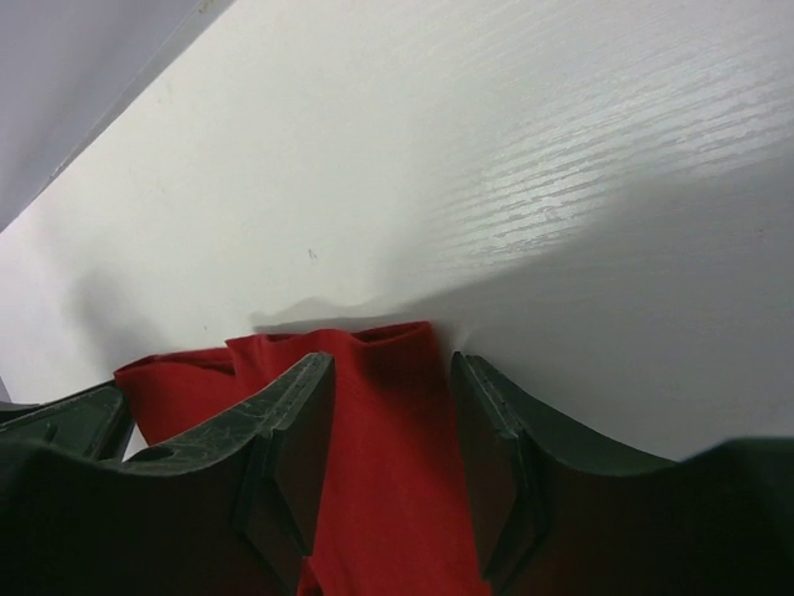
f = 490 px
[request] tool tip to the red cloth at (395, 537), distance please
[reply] 8.1 centimeters
